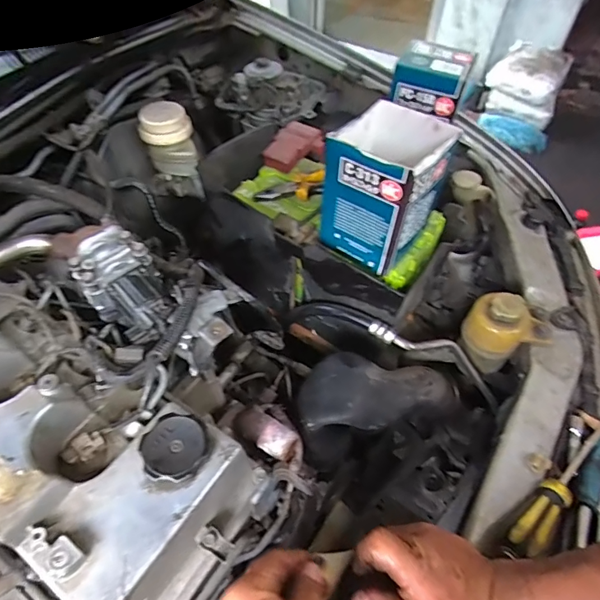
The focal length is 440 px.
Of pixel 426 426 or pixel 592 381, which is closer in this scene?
pixel 592 381

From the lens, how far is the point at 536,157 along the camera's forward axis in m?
2.454

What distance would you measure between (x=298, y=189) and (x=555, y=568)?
1.700 feet

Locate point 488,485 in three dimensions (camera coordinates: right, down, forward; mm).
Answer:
(195, 192, 451)

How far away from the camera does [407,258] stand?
0.595 meters

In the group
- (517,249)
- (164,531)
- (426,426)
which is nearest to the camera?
(164,531)

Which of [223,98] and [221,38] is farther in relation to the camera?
[221,38]

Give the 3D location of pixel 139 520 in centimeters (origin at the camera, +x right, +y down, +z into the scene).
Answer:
(-14.3, 19.6, 38.9)

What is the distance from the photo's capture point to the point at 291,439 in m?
0.512

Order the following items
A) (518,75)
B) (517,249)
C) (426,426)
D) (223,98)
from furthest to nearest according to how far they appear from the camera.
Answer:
(518,75)
(426,426)
(223,98)
(517,249)

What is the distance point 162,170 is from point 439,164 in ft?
1.572

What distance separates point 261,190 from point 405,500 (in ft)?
2.318

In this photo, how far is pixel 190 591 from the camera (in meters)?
0.426

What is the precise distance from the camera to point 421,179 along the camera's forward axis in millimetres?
467

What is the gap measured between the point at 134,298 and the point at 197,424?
0.596ft

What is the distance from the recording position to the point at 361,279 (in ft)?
1.860

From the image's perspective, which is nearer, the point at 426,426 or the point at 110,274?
the point at 110,274

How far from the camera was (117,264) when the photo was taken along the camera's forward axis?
1.797 feet

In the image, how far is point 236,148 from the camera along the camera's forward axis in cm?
65.3

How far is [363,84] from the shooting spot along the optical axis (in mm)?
765

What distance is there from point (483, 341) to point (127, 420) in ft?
1.492

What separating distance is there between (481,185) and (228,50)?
57.9cm

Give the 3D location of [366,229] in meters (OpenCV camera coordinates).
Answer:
(0.081, -0.086, 0.532)
